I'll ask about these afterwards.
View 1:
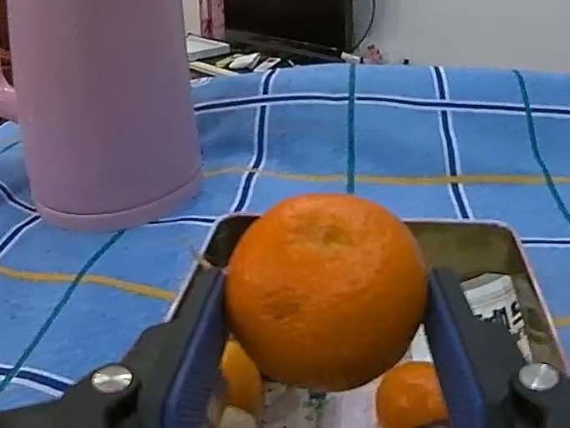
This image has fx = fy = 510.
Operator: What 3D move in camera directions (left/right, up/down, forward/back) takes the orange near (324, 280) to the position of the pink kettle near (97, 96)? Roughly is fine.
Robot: Left by 0.14 m, up by 0.06 m and forward by 0.20 m
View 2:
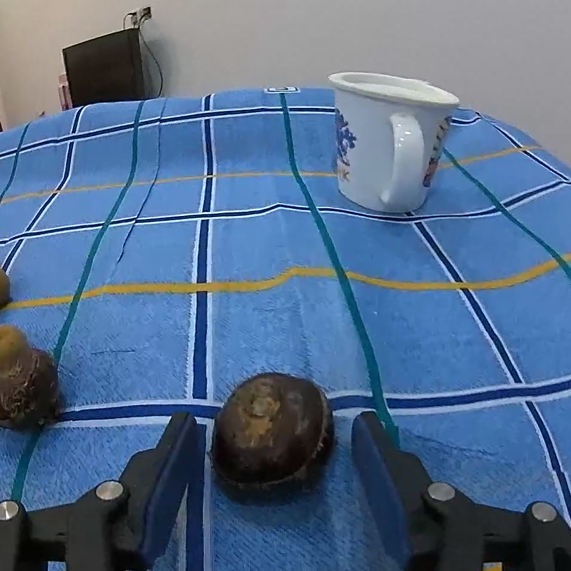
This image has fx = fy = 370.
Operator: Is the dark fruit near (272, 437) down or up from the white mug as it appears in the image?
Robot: Down
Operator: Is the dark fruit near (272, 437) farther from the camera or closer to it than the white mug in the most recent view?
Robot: Closer
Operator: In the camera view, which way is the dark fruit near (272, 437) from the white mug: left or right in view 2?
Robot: Left
